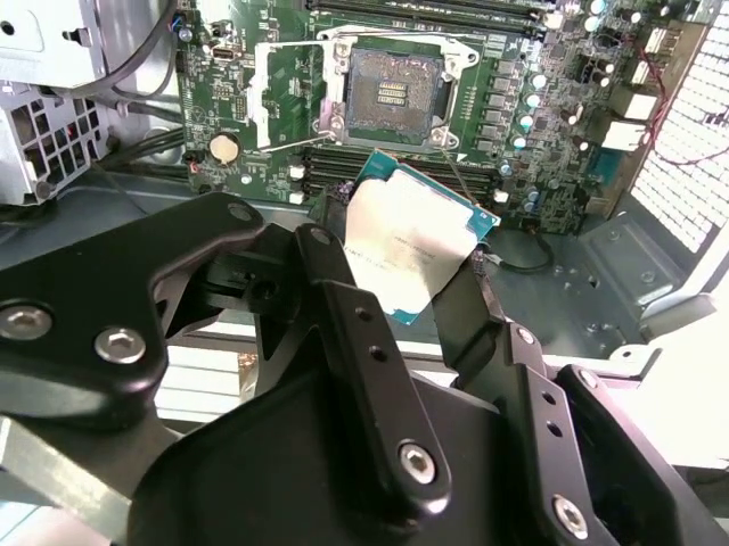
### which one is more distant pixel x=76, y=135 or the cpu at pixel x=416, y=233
Pixel x=76, y=135 is deeper.

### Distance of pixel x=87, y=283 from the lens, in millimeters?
Roughly 70mm.

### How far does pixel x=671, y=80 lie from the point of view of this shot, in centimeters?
The depth is 26.4cm.

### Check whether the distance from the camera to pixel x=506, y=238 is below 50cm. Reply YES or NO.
YES

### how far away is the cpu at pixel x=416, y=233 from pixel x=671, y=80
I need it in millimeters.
That's roughly 227mm.

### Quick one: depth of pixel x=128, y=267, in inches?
3.0in from the camera.

